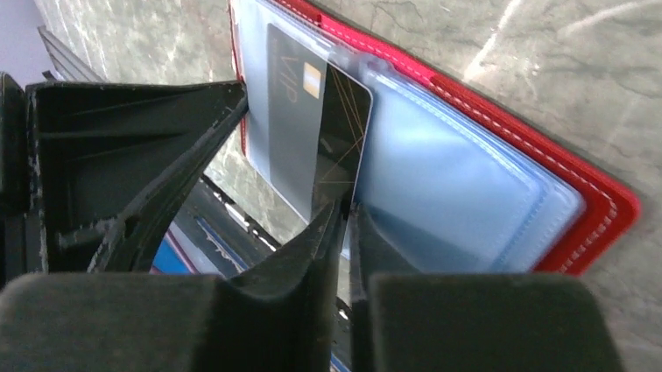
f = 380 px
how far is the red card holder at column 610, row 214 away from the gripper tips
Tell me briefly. Around 9.0 centimeters, I'd say.
